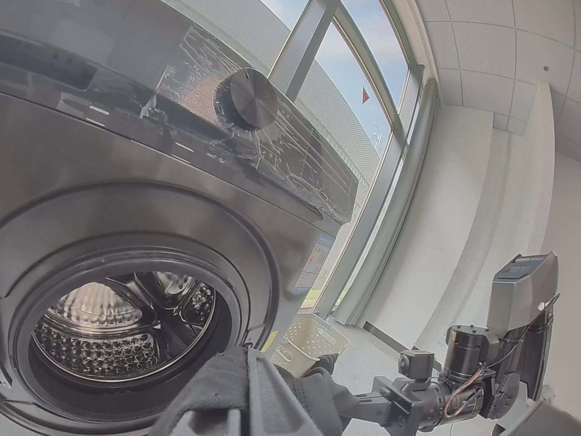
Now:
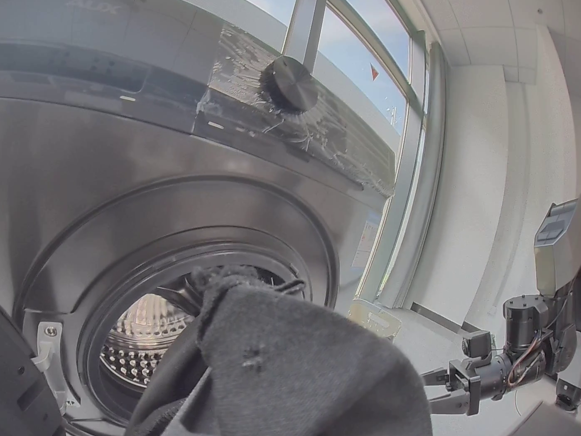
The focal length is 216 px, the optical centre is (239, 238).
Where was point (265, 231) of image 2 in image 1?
[203, 243]
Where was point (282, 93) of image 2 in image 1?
[235, 107]
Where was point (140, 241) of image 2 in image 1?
[71, 238]
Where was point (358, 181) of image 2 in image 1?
[311, 204]
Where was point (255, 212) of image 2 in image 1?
[193, 223]
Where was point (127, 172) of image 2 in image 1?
[63, 171]
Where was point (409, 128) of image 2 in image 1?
[389, 155]
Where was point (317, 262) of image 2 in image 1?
[258, 280]
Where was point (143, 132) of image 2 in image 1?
[84, 132]
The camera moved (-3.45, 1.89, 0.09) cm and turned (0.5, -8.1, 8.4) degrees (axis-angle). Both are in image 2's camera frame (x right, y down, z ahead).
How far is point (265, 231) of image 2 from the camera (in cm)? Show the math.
In image 1: (203, 243)
Lens distortion: small
Corrected for the turn = (203, 243) rotated by (-0.5, 8.1, -8.4) degrees = (235, 248)
Parallax in x = 235 − 265 = -30 px
Pixels from centre = 235 − 239 = -4 px
Depth = (focal length × move right − pixels from centre × move ahead) ÷ parallax = (216 × (-3.45) − (-4) × 0.09) ÷ (-30) = (-745.2 − (-0.36)) ÷ (-30) = -744.84 ÷ (-30) = 24.8 cm
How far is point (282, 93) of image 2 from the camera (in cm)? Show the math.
In image 1: (235, 107)
Lens distortion: too large to triangulate
Estimated depth ≈ 17.1 cm
